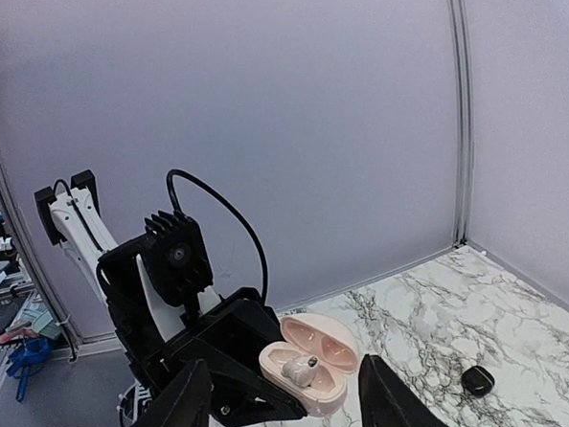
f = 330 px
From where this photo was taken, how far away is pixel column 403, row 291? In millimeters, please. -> approximately 671 mm
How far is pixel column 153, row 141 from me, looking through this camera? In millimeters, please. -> approximately 555 mm
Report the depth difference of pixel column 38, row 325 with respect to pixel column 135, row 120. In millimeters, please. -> approximately 89 mm
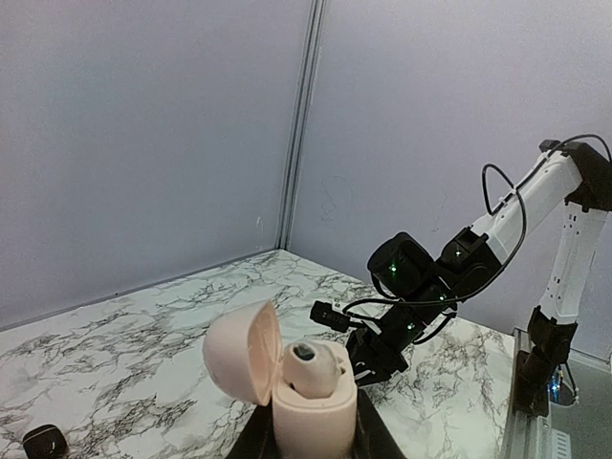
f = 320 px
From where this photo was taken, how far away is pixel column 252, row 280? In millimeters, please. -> approximately 747 mm
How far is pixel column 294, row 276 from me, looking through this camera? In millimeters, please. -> approximately 800 mm
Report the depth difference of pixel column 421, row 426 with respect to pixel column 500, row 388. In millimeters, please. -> approximately -75 mm
